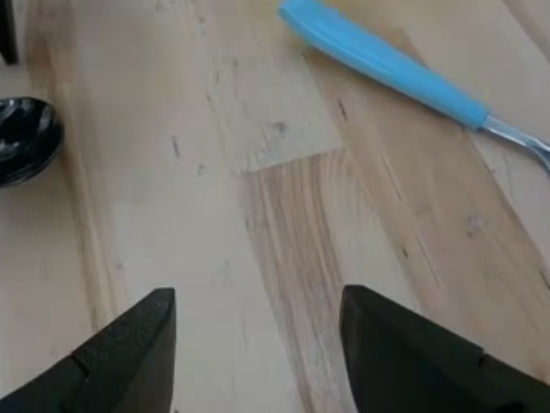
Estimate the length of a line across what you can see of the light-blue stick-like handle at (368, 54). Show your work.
Physical span ≈ 8.6 cm
Opposite edges: (285, 1), (479, 127)
Span in pixels = √((479 − 285)² + (127 − 1)²) = 231 px
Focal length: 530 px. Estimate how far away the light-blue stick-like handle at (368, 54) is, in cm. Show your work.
Distance from the camera = focal length × physical span ÷ span in pixels = 530 × 8.6 ÷ 231 = 19.7 cm
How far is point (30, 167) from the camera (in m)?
0.181
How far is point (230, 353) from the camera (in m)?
0.161
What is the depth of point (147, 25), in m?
0.228
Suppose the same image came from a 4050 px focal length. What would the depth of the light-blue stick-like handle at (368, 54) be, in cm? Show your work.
Distance from the camera = focal length × physical span ÷ span in pixels = 4050 × 8.6 ÷ 231 = 150.8 cm
